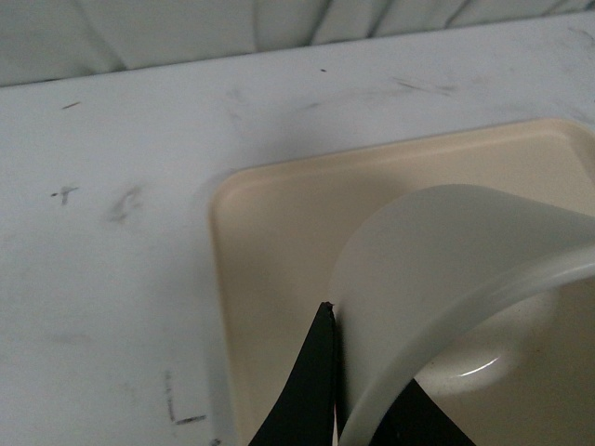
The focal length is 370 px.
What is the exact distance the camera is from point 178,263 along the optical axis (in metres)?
0.247

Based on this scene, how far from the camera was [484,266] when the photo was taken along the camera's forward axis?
6.4 centimetres

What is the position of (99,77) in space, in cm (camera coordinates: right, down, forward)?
(-16.6, -12.7, 31.0)

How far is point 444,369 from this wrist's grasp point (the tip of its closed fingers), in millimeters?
73

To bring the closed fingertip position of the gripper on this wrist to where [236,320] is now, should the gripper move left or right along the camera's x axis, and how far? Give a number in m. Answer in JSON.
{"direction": "left", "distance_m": 0.046}

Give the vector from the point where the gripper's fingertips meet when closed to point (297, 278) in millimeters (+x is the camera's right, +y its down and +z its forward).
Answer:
(-9, 11, 141)

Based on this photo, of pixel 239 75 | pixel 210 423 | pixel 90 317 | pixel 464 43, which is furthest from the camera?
pixel 464 43

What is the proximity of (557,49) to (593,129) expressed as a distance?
92 mm

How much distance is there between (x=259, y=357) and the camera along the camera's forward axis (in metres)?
0.221

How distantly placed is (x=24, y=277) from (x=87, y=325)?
0.057m

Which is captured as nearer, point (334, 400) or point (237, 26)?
point (334, 400)

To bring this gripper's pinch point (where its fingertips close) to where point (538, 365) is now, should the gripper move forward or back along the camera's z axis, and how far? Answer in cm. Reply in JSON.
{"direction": "forward", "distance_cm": 3.3}

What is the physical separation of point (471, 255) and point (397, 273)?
0.057 feet

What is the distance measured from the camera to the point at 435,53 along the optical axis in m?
0.331

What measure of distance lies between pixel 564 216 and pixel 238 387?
0.192 meters

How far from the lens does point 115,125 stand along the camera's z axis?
0.293 meters

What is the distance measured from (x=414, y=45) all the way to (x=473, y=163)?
132mm

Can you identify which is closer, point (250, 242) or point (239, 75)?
point (250, 242)

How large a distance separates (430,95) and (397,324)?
11.46 inches

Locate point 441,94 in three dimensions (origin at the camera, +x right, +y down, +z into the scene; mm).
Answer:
(122, -113, 312)

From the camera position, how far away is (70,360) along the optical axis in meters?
0.221

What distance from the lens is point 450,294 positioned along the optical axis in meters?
0.063

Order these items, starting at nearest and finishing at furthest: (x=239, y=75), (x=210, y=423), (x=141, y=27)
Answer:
(x=210, y=423)
(x=141, y=27)
(x=239, y=75)

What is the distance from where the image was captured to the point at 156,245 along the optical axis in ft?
0.825

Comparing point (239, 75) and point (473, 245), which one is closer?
point (473, 245)

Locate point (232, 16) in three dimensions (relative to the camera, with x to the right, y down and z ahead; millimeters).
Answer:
(-48, -157, 272)

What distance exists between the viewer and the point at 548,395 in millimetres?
130
